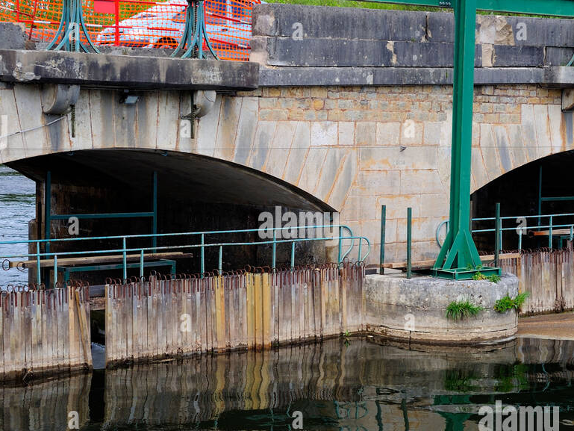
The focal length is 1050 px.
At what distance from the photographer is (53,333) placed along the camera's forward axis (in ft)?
45.9

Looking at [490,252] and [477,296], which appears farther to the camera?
[490,252]

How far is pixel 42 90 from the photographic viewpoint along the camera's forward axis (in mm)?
13950

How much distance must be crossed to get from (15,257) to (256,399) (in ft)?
14.7

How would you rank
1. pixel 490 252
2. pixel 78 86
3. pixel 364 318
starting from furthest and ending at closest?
pixel 490 252, pixel 364 318, pixel 78 86

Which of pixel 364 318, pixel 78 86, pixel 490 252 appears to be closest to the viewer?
pixel 78 86

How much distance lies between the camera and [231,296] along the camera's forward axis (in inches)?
613

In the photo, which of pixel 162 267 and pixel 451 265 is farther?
pixel 162 267

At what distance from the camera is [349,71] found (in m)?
16.9

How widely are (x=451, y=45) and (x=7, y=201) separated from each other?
2522cm

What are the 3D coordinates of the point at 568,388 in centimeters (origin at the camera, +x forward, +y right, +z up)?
(1436, 388, -237)

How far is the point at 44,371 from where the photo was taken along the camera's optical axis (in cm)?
1387

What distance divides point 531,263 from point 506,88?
3.15 meters

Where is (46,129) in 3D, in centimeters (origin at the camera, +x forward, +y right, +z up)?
(1413, -321, 114)

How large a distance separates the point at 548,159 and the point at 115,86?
11683 mm

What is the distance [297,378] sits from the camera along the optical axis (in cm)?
1460

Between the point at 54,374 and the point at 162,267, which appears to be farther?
the point at 162,267

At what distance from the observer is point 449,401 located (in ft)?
44.5

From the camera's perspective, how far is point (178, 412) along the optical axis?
12874 millimetres

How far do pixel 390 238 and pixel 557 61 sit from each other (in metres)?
4.76

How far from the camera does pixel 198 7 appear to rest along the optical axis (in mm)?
15302

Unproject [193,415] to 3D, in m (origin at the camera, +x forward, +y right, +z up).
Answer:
(12.76, -1.14, -2.44)

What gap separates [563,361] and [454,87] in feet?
14.8
